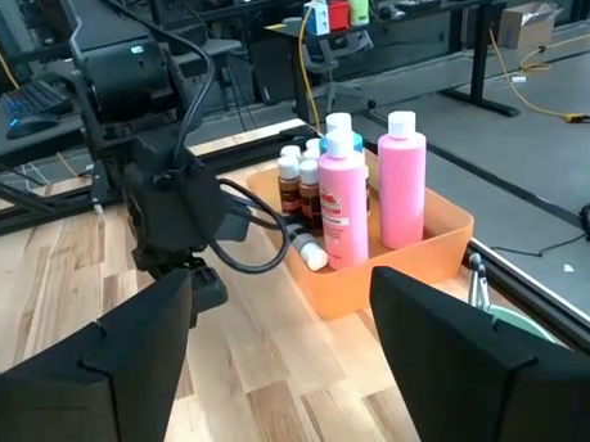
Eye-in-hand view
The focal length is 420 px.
Judging by the wrist camera, the tool tip reaches alignment with the translucent orange tray at <336, 289> by moving down.
I need to move sideways to line up with the translucent orange tray at <336, 289>, and the move is 7.4 centimetres to the right.
The fingertips would come level with the translucent orange tray at <336, 289> after a forward move of 25.7 centimetres.
